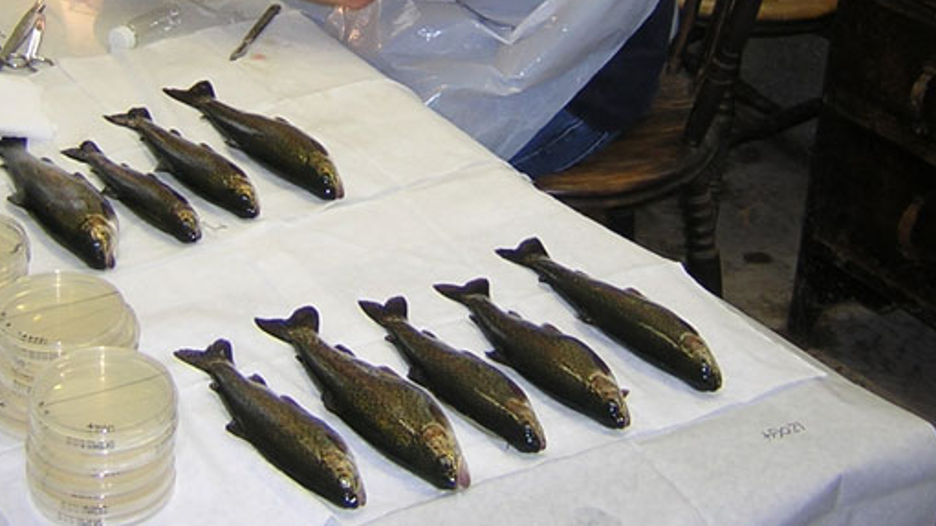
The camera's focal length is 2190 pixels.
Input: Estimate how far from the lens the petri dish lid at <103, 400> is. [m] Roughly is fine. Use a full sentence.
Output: The petri dish lid at <103, 400> appears at a camera distance of 1.41 m.
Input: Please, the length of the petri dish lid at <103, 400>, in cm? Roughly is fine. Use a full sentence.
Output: In real life, the petri dish lid at <103, 400> is about 9 cm long.
